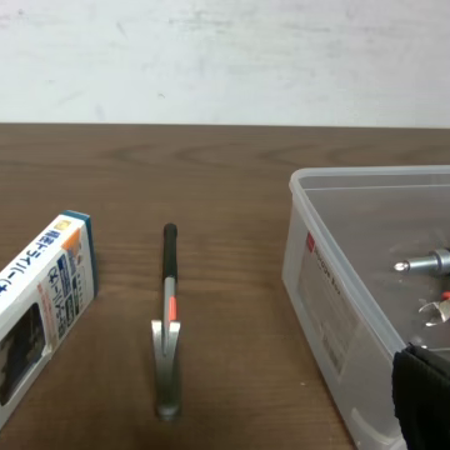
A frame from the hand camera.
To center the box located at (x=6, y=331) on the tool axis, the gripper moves 3.9 inches to the left and 3.0 inches down.
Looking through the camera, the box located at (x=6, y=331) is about 8.6 inches away.
